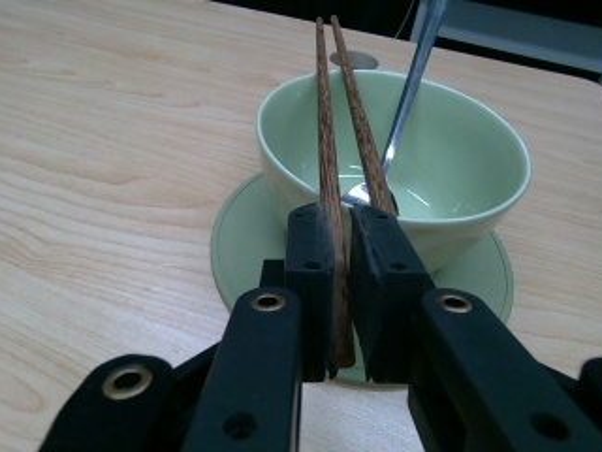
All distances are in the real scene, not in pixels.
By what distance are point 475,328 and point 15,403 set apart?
6.66 inches

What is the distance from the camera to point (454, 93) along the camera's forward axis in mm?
215

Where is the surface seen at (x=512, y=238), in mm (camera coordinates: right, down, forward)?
(125, 7, 239)

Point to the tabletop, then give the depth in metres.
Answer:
(47, 189), 0.239 metres

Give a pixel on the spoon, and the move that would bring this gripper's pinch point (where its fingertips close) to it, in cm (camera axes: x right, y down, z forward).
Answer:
(411, 93), offset (5.0, -7.8, 10.7)

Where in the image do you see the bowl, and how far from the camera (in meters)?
(471, 177), 0.210 meters

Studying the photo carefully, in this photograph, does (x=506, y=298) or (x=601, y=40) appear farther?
(x=601, y=40)

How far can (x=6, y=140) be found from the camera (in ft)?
0.889

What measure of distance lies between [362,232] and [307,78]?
144 millimetres

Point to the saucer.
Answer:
[236,234]

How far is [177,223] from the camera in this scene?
0.227 m

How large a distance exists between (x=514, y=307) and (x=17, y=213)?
0.875ft

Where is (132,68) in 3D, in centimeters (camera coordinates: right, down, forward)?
(-14.8, -13.9, 36.0)

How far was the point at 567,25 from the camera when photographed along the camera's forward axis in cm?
151.1

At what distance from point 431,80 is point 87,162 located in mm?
308

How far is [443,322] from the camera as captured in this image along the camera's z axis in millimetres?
65

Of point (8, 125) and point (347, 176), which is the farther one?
point (8, 125)

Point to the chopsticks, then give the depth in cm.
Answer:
[328,142], 16.0 cm

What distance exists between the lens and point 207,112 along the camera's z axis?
1.035ft

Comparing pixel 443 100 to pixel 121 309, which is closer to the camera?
pixel 121 309

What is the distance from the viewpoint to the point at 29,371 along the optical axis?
162 millimetres

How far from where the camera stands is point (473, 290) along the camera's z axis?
20.2 centimetres
